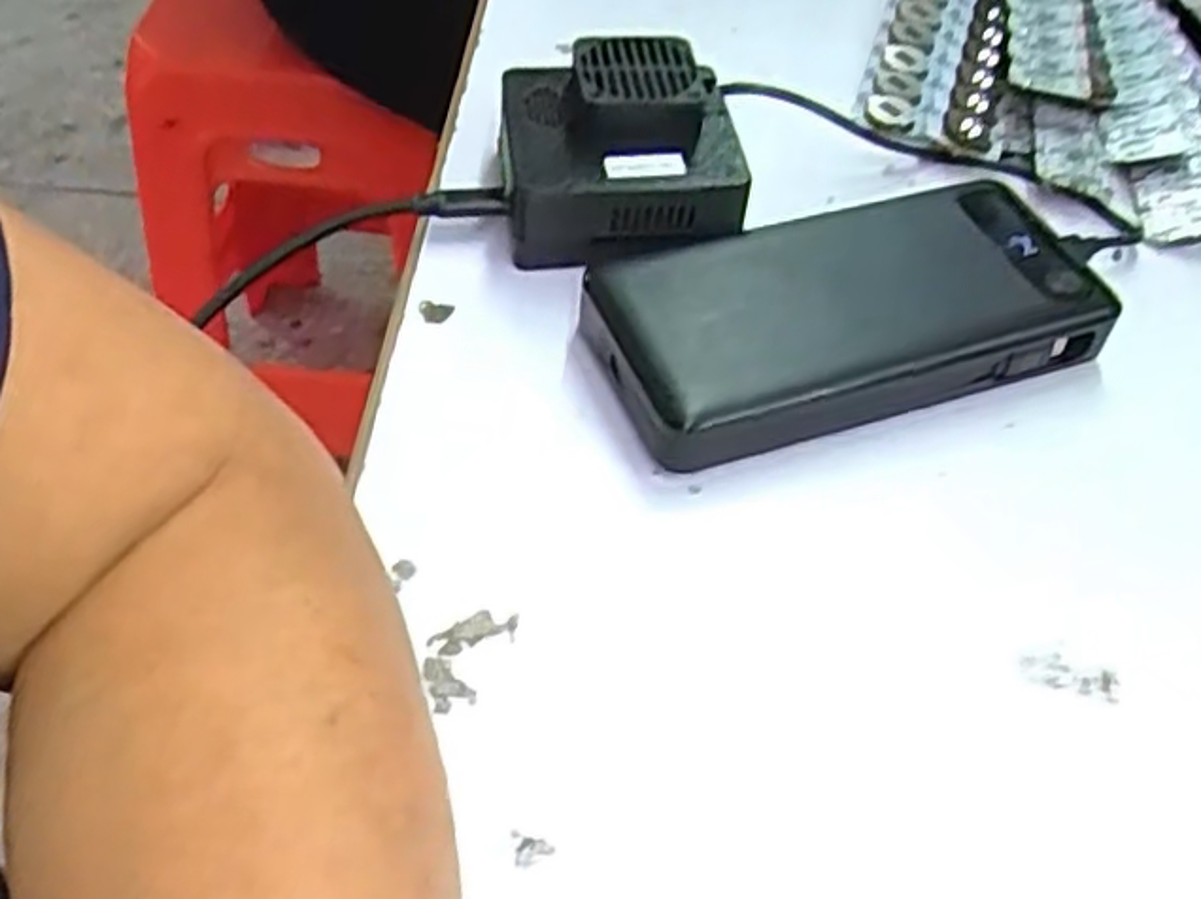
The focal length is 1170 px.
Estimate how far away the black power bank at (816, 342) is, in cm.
37.0
